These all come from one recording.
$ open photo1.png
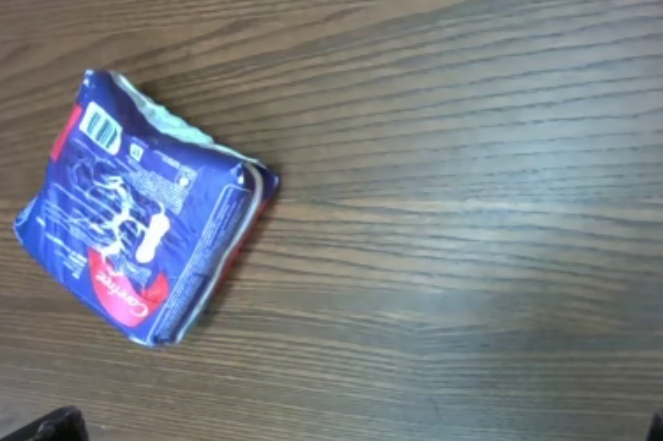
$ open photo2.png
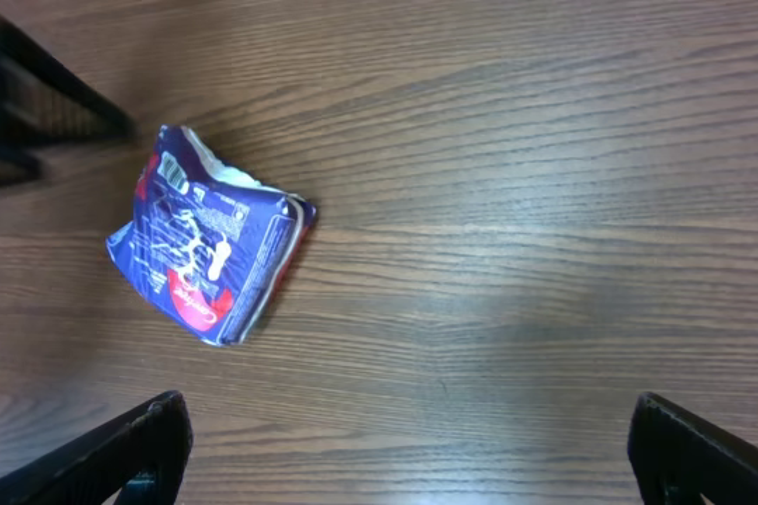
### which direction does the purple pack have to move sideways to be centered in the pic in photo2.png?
Right.

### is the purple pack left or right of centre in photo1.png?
Left.

